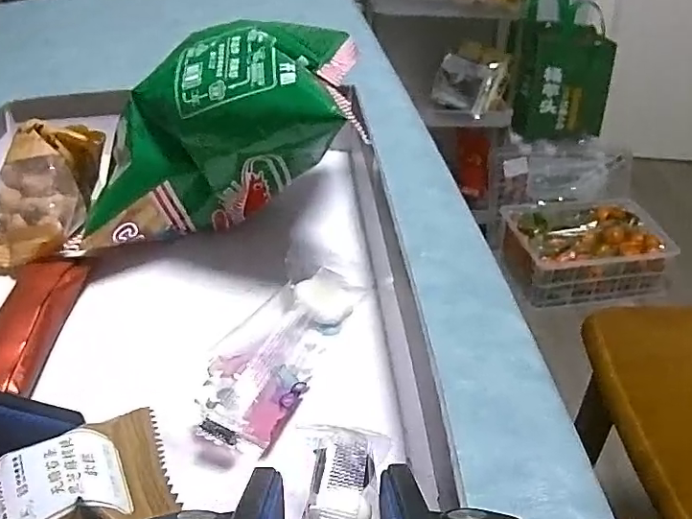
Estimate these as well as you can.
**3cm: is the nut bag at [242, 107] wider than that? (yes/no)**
yes

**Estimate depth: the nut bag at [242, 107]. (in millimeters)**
242mm

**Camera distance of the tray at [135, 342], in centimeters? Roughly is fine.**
25cm

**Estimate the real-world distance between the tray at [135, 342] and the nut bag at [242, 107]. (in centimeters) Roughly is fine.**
9cm

